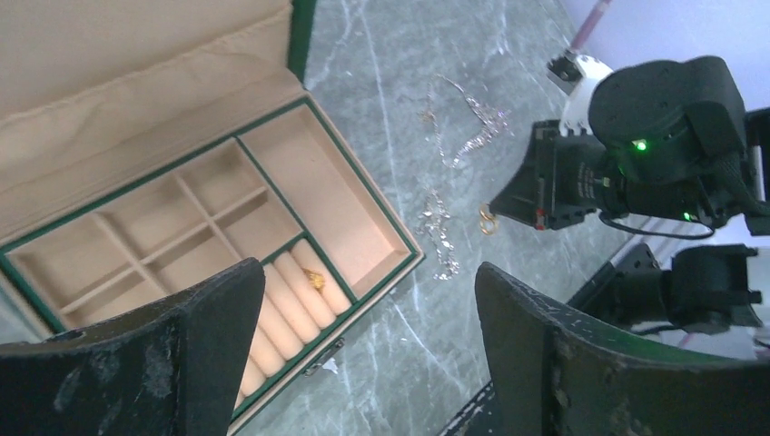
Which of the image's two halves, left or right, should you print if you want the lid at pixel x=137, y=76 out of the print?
Right.
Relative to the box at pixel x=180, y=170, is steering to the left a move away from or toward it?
Toward.
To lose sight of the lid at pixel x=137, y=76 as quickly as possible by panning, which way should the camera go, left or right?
Right.
